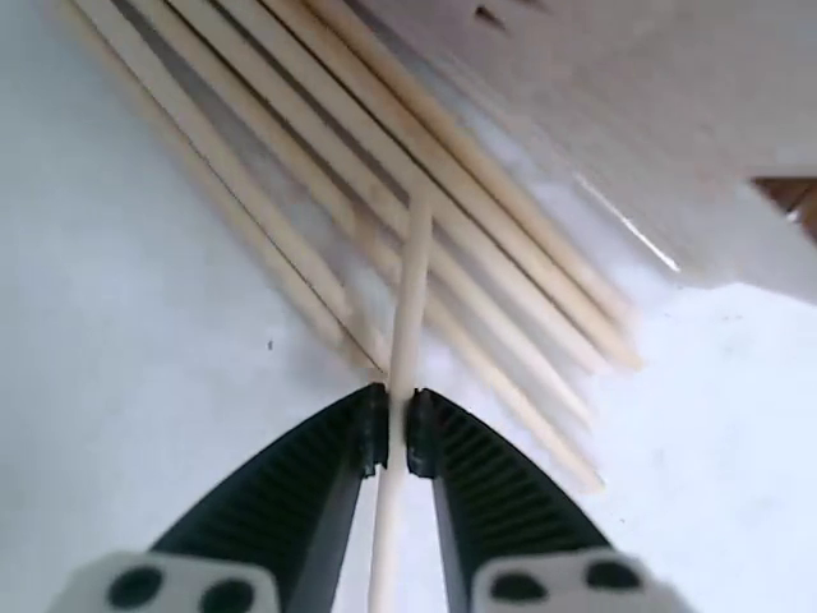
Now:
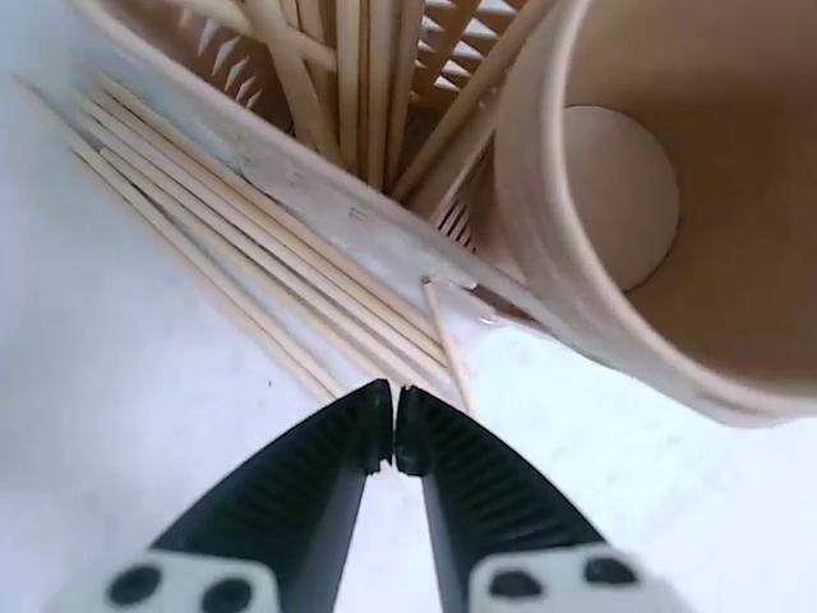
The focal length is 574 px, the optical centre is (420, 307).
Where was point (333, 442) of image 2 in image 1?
on the gripper
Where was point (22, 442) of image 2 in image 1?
out of view
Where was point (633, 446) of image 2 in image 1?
out of view
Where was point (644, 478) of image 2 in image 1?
out of view
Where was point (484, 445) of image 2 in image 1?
on the gripper
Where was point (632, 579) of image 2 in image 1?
on the gripper
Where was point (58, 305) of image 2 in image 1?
out of view
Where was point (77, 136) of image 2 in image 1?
out of view
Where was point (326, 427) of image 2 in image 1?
on the gripper
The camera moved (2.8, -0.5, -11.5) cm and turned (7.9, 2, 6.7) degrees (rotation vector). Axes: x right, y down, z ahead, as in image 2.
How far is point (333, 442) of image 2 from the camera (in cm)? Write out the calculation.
Same point in image 1: it moves with the camera, so can't triangulate
Estimated depth ≈ 11.0 cm
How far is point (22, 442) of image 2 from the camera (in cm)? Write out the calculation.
Same point in image 1: out of view, so can't triangulate
Estimated depth ≈ 23.2 cm
